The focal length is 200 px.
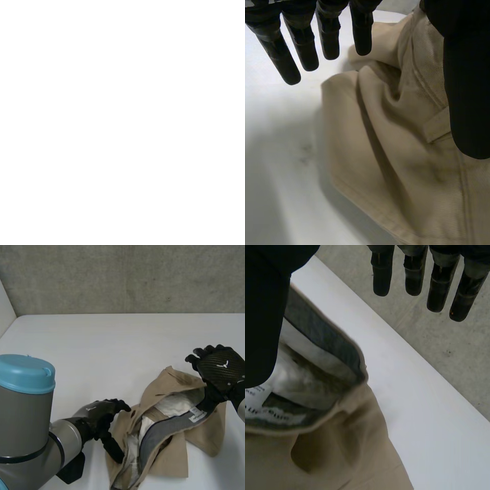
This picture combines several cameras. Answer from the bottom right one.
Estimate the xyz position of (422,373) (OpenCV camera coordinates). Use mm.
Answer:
(166, 18, 603)

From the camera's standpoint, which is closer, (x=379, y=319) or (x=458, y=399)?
(x=458, y=399)

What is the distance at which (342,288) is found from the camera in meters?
0.78

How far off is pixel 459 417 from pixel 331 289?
56.8cm

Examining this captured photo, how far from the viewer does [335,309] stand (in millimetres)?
583

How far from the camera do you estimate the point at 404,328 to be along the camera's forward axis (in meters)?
0.75

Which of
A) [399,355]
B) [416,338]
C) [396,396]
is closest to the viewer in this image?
[396,396]

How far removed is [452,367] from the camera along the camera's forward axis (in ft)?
2.23

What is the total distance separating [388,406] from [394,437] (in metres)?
0.07

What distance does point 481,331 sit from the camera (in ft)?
2.02

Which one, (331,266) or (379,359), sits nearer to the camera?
(379,359)

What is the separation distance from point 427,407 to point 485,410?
31.9 centimetres

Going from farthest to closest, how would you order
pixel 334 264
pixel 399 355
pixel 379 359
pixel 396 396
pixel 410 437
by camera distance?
pixel 334 264 → pixel 399 355 → pixel 379 359 → pixel 396 396 → pixel 410 437

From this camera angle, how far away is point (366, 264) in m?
0.79

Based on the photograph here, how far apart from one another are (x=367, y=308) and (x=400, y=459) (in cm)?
61.4

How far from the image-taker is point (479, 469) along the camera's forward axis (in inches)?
15.36

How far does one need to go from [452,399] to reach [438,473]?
0.32 m

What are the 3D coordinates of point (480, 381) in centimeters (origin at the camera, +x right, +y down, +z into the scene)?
(37.0, 4.6, 63.9)

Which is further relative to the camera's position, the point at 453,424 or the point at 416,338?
the point at 416,338

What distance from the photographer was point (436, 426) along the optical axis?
414 mm

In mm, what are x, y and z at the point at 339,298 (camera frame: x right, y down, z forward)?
(-94, -230, 670)

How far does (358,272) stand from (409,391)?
0.59m

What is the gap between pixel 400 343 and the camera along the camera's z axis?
0.69m
